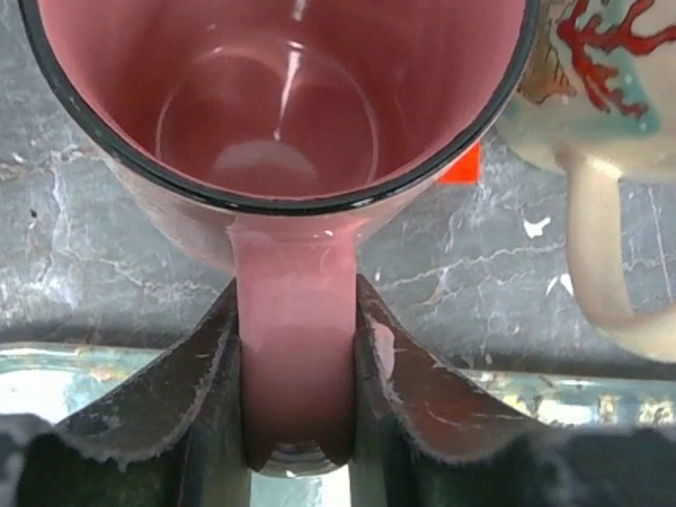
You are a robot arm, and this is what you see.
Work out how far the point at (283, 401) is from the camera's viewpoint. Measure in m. Estimated at 0.114 m.
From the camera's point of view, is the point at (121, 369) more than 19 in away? No.
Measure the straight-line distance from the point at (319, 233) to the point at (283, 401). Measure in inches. Just about 1.1 in.
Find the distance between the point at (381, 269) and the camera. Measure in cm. Approximately 24.5 cm.
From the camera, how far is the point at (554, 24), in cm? Its depth is about 19.2 cm.
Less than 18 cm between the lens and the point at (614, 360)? No.
